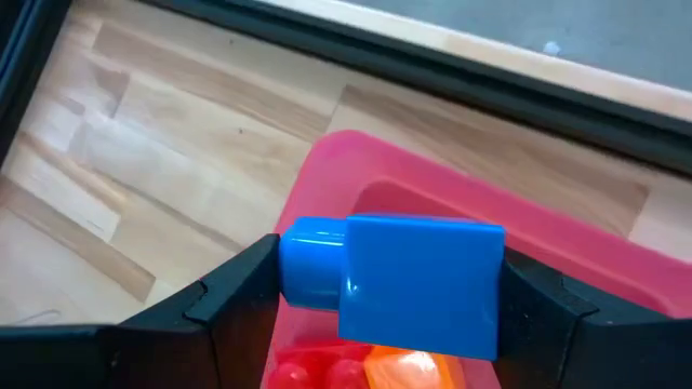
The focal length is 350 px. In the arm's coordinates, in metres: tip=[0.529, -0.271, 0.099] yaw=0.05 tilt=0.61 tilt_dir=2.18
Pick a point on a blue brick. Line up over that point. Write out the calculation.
Blue brick: at (406, 283)
Going straight down, the gripper lands at: (378, 253)
Error right in the picture ≈ 0.013 m
Error up in the picture ≈ -0.007 m
Picture right, in the arm's axes = (cos(yaw), sin(yaw)) = (cos(0.05), sin(0.05)) = (0.999, 0.050)
Picture up, in the arm's axes = (-sin(yaw), cos(yaw)) = (-0.050, 0.999)
Move = error right × picture right + error up × picture up = 0.013 × (0.999, 0.050) + (-0.007) × (-0.050, 0.999) = (0.013, -0.006) m
Target = tip + move = (0.529, -0.271) + (0.013, -0.006) = (0.542, -0.277) m
Distance to move = √(0.013² + (-0.006)²) = 0.014 m
Lined up to begin with (within 0.02 m)? 0.014 < 0.02, so yes
